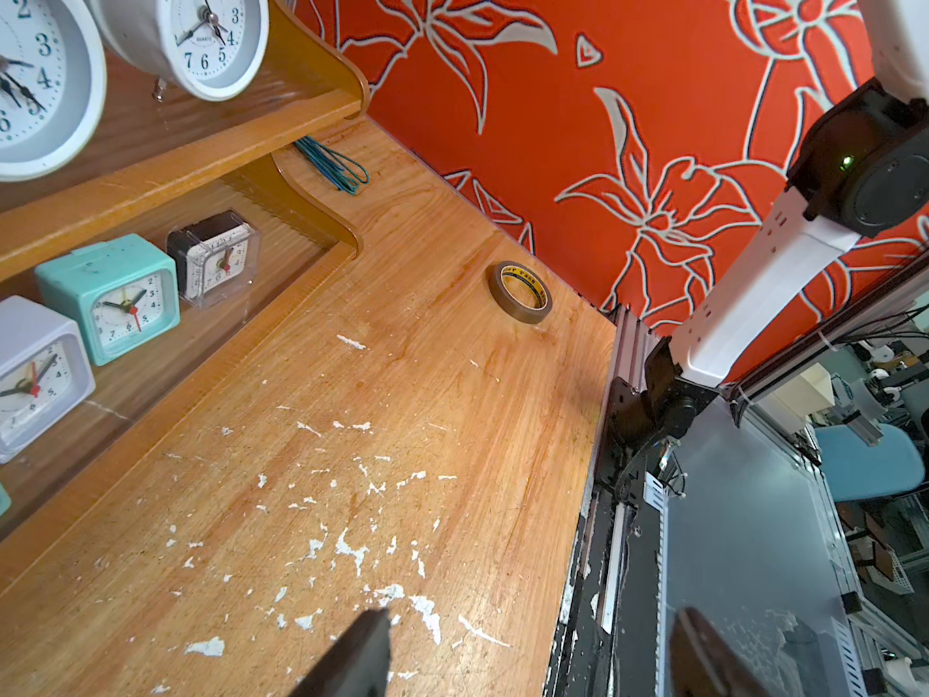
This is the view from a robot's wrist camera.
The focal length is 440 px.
(1) move needed by the fingertips to reach the teal clock at (110, 284), gripper frame
Solution: 247mm to the left, then 17mm up, then 195mm forward
